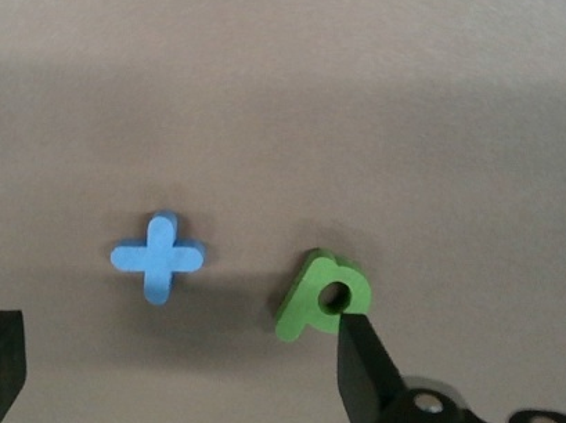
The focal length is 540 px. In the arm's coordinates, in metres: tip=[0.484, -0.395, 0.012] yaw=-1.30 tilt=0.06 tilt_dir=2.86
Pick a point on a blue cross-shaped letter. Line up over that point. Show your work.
Blue cross-shaped letter: at (159, 256)
Going straight down, the gripper lands at: (186, 312)
Offset right in the image ≈ -0.008 m
Offset up in the image ≈ 0.023 m
Image right, in the arm's axes = (cos(yaw), sin(yaw)) = (cos(-1.30), sin(-1.30)) = (0.267, -0.964)
Image up, in the arm's axes = (-sin(yaw), cos(yaw)) = (0.964, 0.267)
Move = offset right × image right + offset up × image up = -0.008 × (0.267, -0.964) + 0.023 × (0.964, 0.267) = (0.020, 0.014) m
Target = tip + move = (0.484, -0.395) + (0.020, 0.014) = (0.504, -0.381) m
Length of the move = √(0.020² + 0.014²) = 0.024 m
Already lined up (within 0.02 m)? 0.024 ≥ 0.02, so no
